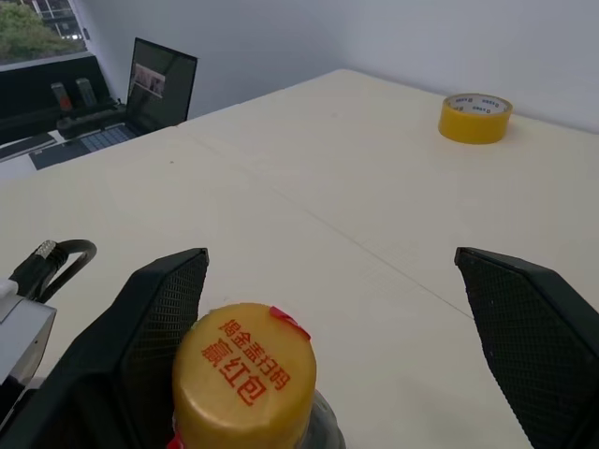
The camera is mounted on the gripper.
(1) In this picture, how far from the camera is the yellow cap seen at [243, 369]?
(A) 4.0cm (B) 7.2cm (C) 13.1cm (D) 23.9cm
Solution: B
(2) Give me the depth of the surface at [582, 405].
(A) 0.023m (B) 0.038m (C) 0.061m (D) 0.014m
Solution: C
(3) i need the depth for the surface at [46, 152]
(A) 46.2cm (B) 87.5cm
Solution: B
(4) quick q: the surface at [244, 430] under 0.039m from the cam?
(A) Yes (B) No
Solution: B
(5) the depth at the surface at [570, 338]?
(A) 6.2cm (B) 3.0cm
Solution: A
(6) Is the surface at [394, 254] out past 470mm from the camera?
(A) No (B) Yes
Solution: A
